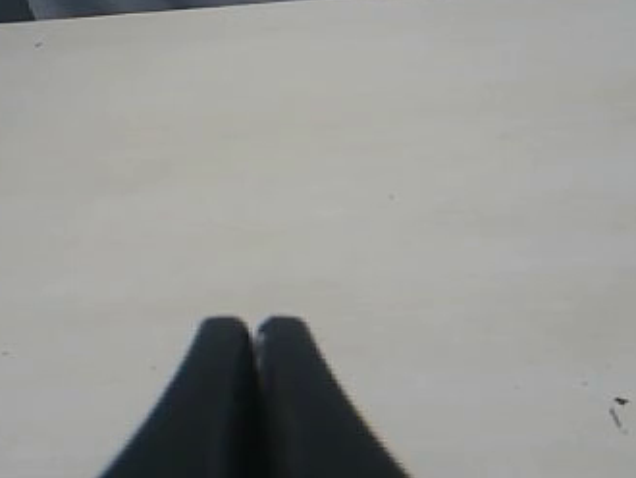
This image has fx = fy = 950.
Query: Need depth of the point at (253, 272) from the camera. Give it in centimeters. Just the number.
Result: 43.6
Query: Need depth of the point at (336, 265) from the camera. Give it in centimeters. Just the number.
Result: 43.8
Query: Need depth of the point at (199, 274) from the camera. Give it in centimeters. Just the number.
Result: 43.7
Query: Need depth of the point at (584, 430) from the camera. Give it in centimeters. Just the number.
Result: 35.6
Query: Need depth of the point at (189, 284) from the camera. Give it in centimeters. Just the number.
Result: 43.3
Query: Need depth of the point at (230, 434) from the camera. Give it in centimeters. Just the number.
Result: 9.0
